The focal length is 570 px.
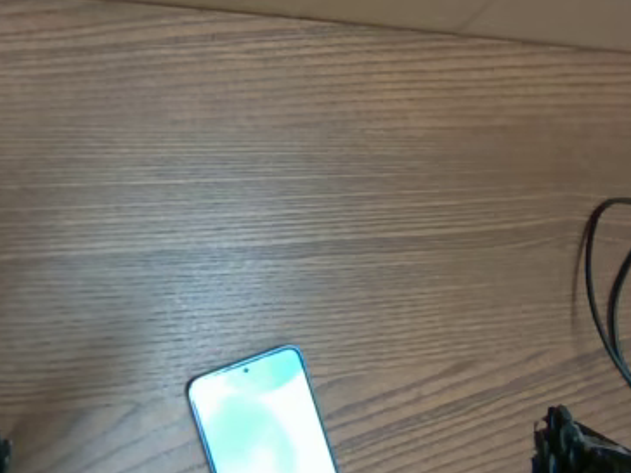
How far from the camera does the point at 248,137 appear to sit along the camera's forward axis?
380mm

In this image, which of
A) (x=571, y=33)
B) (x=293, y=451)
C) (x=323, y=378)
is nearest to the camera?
(x=293, y=451)

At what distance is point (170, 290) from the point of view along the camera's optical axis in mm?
343

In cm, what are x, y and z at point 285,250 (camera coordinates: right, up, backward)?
(-2.1, -0.9, -37.8)

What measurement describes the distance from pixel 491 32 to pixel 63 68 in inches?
13.03

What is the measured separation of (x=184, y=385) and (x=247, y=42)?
234 mm

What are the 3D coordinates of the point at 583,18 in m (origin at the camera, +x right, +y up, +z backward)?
(0.211, 0.174, -0.464)

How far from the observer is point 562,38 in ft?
1.63

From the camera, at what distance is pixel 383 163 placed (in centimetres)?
41.9

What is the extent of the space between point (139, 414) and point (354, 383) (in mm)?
142

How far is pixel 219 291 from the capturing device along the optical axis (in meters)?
0.35

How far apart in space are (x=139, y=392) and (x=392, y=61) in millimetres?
300

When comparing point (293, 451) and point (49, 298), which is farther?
point (293, 451)

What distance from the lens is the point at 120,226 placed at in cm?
33.7

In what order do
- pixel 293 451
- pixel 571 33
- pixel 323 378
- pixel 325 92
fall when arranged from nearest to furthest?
pixel 293 451
pixel 323 378
pixel 325 92
pixel 571 33

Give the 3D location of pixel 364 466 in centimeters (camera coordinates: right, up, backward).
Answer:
(3.2, -15.4, -37.6)

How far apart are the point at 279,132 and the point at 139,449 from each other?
223mm

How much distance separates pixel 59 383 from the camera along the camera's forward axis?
0.31 meters

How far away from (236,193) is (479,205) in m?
0.20

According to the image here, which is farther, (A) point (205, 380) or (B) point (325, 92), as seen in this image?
(B) point (325, 92)

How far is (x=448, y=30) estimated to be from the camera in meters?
0.46

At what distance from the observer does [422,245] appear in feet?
1.38

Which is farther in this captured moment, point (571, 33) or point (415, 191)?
point (571, 33)
